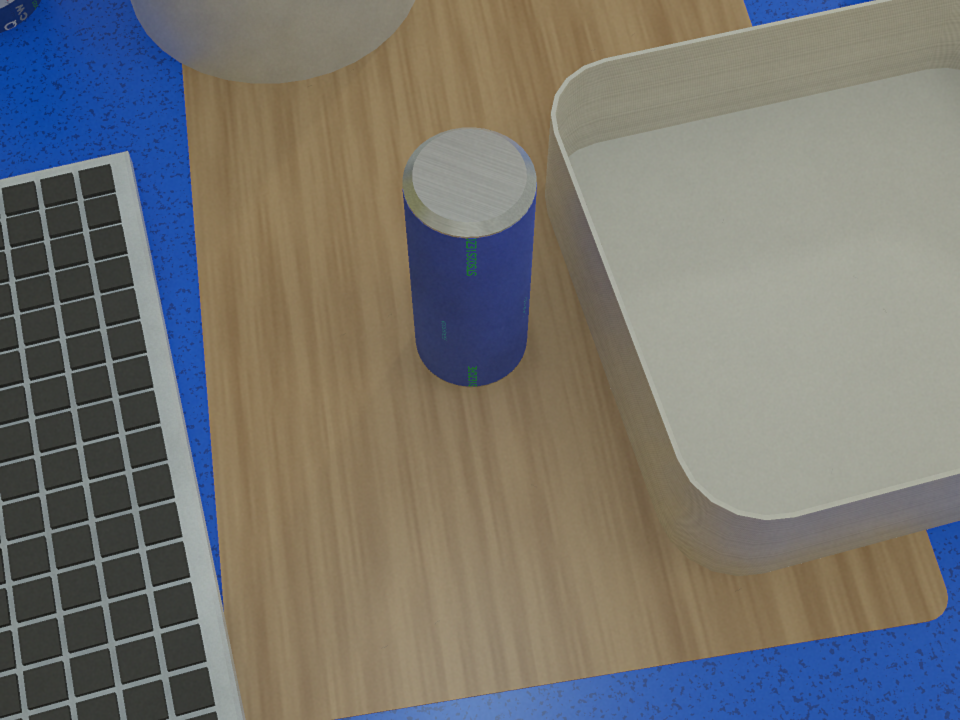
Operator: Which sits further from the lens, the spot at pixel (x=695, y=67) or the can seen at (x=470, y=253)?
Robot: the spot at pixel (x=695, y=67)
Operator: How far is the spot at pixel (x=546, y=224) from me, looking through this camera in inches?
Robot: 26.6 inches
Operator: In this image, is the spot at pixel (x=697, y=546) over 13 inches away from the camera? (Y/N)
Robot: Y
Operator: For this image, determine the depth of the spot at pixel (x=273, y=601). (Unit: inches)
Robot: 22.9 inches
Operator: How far away does the spot at pixel (x=480, y=211) sit from the point where this was shot in inches?
Robot: 20.4 inches
Operator: Less than 50 inches from the camera: is that where the spot at pixel (x=945, y=74) is? (Y/N)
Robot: Y
